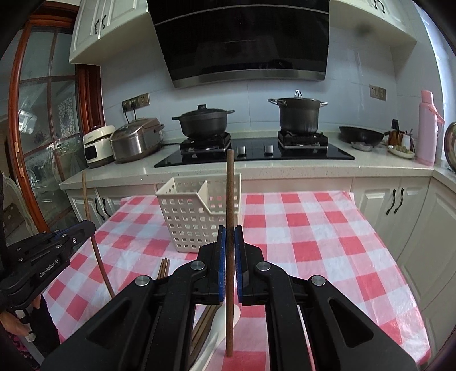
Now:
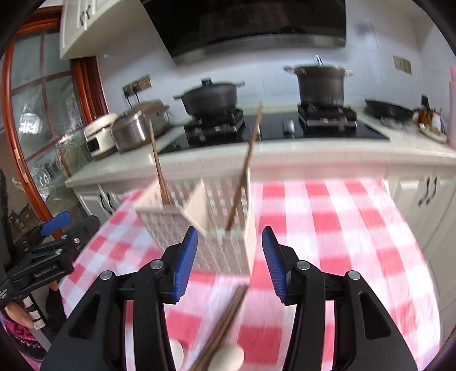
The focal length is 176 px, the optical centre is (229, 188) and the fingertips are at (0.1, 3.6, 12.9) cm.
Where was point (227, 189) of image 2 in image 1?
[217, 196]
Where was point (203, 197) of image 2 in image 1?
[206, 194]
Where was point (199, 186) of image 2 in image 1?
[204, 185]
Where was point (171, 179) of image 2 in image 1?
[181, 179]
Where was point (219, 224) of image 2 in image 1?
[214, 221]
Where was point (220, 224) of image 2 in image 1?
[215, 221]
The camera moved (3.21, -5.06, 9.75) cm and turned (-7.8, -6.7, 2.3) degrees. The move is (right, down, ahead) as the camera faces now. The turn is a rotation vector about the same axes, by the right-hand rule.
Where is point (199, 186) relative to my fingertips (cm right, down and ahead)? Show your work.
Match in image 1: (204, 185)
Lens distortion: small
With the camera's turn undone = (204, 185) rotated by (7.8, 6.7, -2.3) degrees = (224, 162)
Parallax in x = 224 - 199 = 25 px
Pixels from centre = 224 - 229 = -5 px
Depth = (focal length * move right - pixels from centre * move ahead) / parallax = (176 * 3.21 - (-5) * 9.75) / 25 = (564.96 - (-48.75)) / 25 = 613.71 / 25 = 24.5 cm
Right of the camera = (x - centre x) * depth / focal length = (199 - 229) * 24.5 / 176 = -4.2 cm
Down from the camera = (y - centre y) * depth / focal length = (186 - 188) * 24.5 / 176 = -0.3 cm
From the fingertips = (right, down, depth) - fingertips = (-4.2, -0.3, 24.5) - (0.1, 3.6, 12.9) = (-4.3, -3.9, 11.6) cm
Would the fingertips close on that exact spot? no
